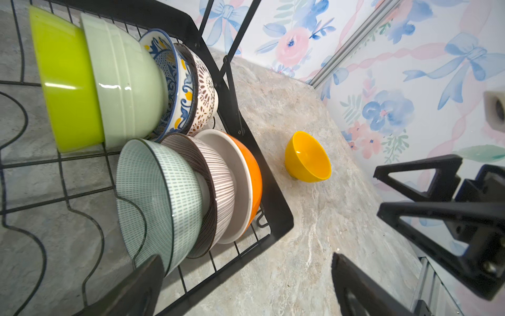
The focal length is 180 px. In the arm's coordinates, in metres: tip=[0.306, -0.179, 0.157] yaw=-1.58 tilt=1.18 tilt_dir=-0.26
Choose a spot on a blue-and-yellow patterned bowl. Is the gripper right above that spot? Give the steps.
Blue-and-yellow patterned bowl: pixel (155, 41)
Where the gripper would land: (182, 281)
Error right in the picture ≈ -0.102 m
Error up in the picture ≈ 0.202 m
Picture right, in the arm's axes = (cos(yaw), sin(yaw)) = (cos(-1.58), sin(-1.58)) = (-0.009, -1.000)
Picture up, in the arm's axes = (-sin(yaw), cos(yaw)) = (1.000, -0.009)
Move = error right × picture right + error up × picture up = -0.102 × (-0.009, -1.000) + 0.202 × (1.000, -0.009) = (0.203, 0.100) m
Goal = tip + move = (0.306, -0.179) + (0.203, 0.100) = (0.509, -0.079) m
Length of the move = √(0.203² + 0.100²) = 0.226 m
Lined up (within 0.02 m)? 0.226 ≥ 0.02, so no
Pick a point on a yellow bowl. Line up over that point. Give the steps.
Yellow bowl: pixel (307, 170)
Where the gripper would land: (182, 281)
Error right in the picture ≈ 0.179 m
Error up in the picture ≈ 0.166 m
Picture right, in the arm's axes = (cos(yaw), sin(yaw)) = (cos(-1.58), sin(-1.58)) = (-0.009, -1.000)
Picture up, in the arm's axes = (-sin(yaw), cos(yaw)) = (1.000, -0.009)
Move = error right × picture right + error up × picture up = 0.179 × (-0.009, -1.000) + 0.166 × (1.000, -0.009) = (0.164, -0.180) m
Goal = tip + move = (0.306, -0.179) + (0.164, -0.180) = (0.470, -0.359) m
Length of the move = √(0.164² + (-0.180)²) = 0.244 m
Lined up before moving (within 0.02 m)? 0.244 ≥ 0.02, so no
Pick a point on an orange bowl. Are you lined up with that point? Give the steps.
Orange bowl: pixel (253, 169)
Where the gripper would land: (182, 281)
Error right in the picture ≈ 0.021 m
Error up in the picture ≈ 0.078 m
Picture right, in the arm's axes = (cos(yaw), sin(yaw)) = (cos(-1.58), sin(-1.58)) = (-0.009, -1.000)
Picture up, in the arm's axes = (-sin(yaw), cos(yaw)) = (1.000, -0.009)
Move = error right × picture right + error up × picture up = 0.021 × (-0.009, -1.000) + 0.078 × (1.000, -0.009) = (0.078, -0.022) m
Goal = tip + move = (0.306, -0.179) + (0.078, -0.022) = (0.384, -0.201) m
Length of the move = √(0.078² + (-0.022)²) = 0.081 m
Lined up (within 0.02 m)? 0.081 ≥ 0.02, so no
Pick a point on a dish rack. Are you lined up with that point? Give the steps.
Dish rack: pixel (141, 15)
Where the gripper would land: (182, 281)
Error right in the picture ≈ -0.159 m
Error up in the picture ≈ 0.349 m
Picture right, in the arm's axes = (cos(yaw), sin(yaw)) = (cos(-1.58), sin(-1.58)) = (-0.009, -1.000)
Picture up, in the arm's axes = (-sin(yaw), cos(yaw)) = (1.000, -0.009)
Move = error right × picture right + error up × picture up = -0.159 × (-0.009, -1.000) + 0.349 × (1.000, -0.009) = (0.350, 0.156) m
Goal = tip + move = (0.306, -0.179) + (0.350, 0.156) = (0.656, -0.023) m
Length of the move = √(0.350² + 0.156²) = 0.383 m
Lined up (within 0.02 m)? 0.383 ≥ 0.02, so no
